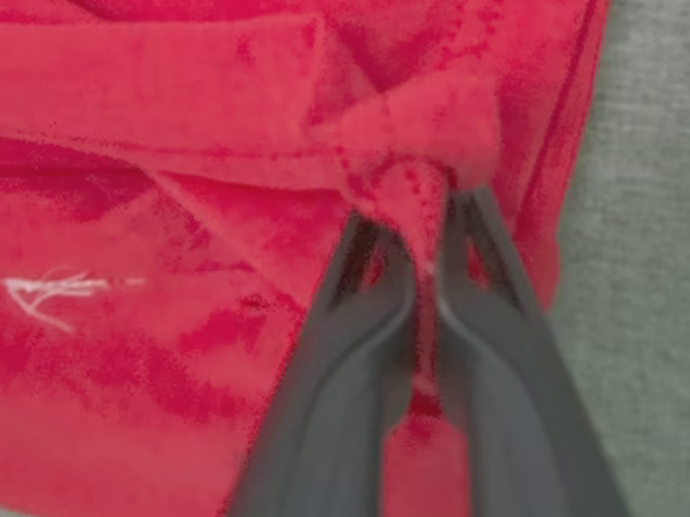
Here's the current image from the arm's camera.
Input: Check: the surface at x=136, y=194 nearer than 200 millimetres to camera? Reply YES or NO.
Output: YES
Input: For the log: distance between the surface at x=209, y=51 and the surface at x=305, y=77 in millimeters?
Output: Around 16 millimetres, point to point.
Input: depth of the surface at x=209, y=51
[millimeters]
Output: Roughly 115 millimetres from the viewpoint.
